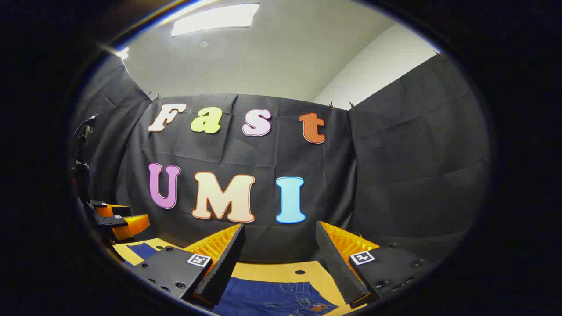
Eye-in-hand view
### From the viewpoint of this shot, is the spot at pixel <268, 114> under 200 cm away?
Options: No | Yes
Yes

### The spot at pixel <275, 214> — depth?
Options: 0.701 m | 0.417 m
0.701 m

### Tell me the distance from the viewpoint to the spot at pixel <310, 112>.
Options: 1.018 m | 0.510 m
1.018 m

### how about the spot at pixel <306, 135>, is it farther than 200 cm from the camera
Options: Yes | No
No

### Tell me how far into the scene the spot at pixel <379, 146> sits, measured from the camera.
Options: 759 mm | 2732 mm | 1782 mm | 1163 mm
759 mm

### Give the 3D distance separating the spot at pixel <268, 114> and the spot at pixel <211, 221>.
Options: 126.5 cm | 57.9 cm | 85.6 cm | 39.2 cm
85.6 cm

